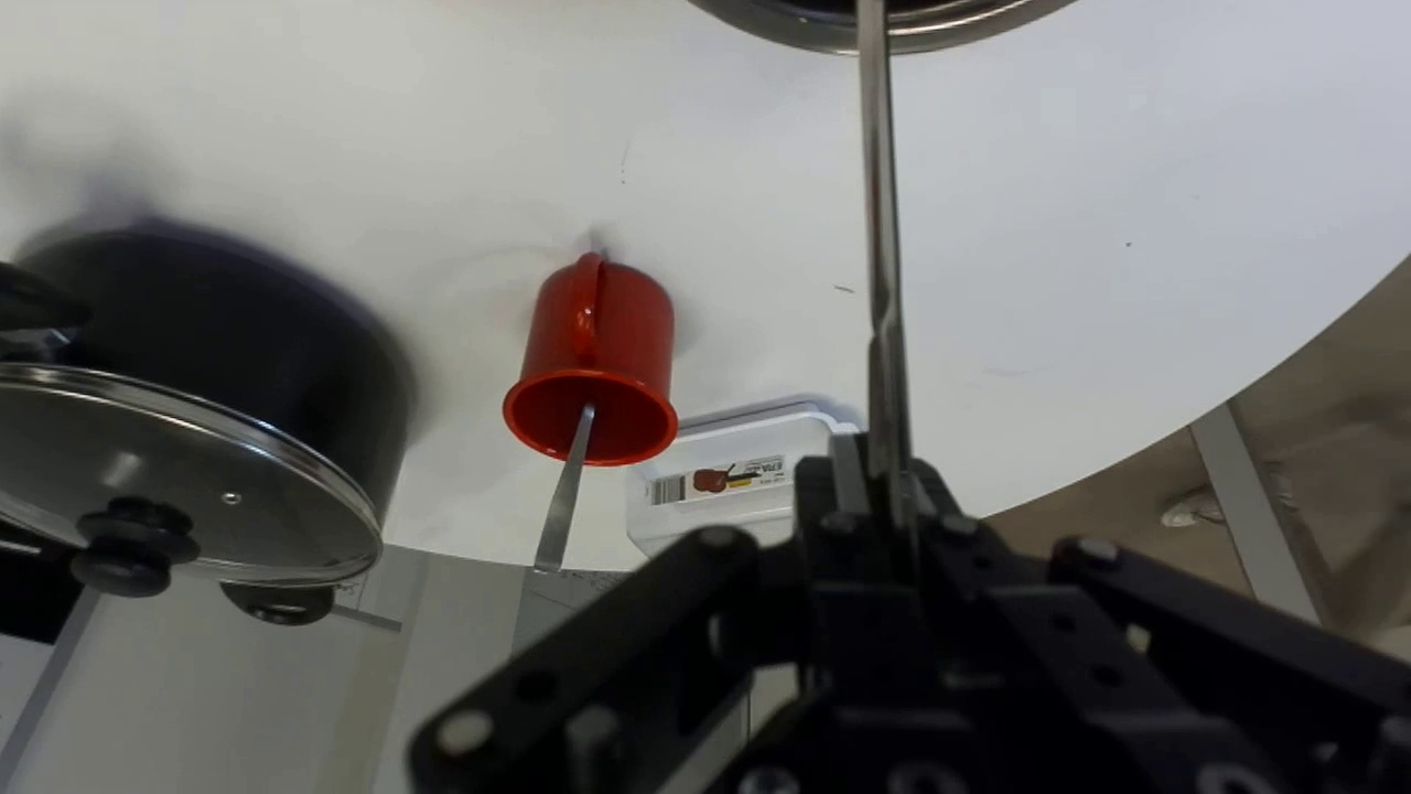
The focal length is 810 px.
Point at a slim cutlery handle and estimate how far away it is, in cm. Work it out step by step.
Pixel: (567, 496)
Opposite edges: (546, 572), (583, 409)
Size in pixels = sqrt((583 - 546)**2 + (572 - 409)**2) = 167 px
Physical size ~ 9.4 cm
Depth = focal length * physical size / size in pixels = 810 * 9.4 / 167 = 45.6 cm
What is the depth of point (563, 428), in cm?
45.2
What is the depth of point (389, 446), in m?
0.488
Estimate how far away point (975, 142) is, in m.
0.363
